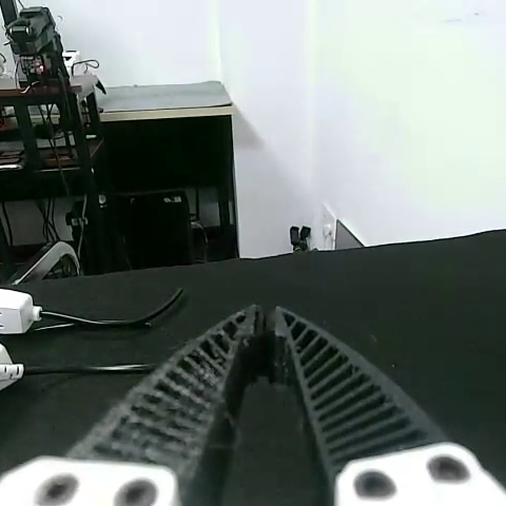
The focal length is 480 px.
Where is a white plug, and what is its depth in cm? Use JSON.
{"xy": [1, 311], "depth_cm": 33.9}
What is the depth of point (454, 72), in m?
0.806
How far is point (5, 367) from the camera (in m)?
0.299
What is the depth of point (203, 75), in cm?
150.9
